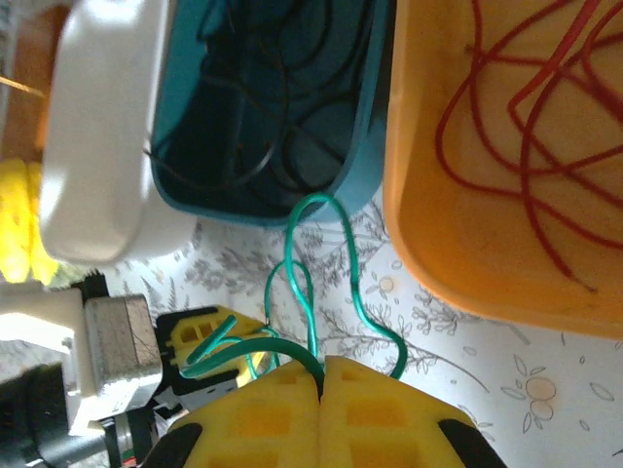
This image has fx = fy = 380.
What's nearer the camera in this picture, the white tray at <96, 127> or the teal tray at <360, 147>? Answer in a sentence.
When the white tray at <96, 127> and the teal tray at <360, 147> are compared by distance to the camera, the closer is the teal tray.
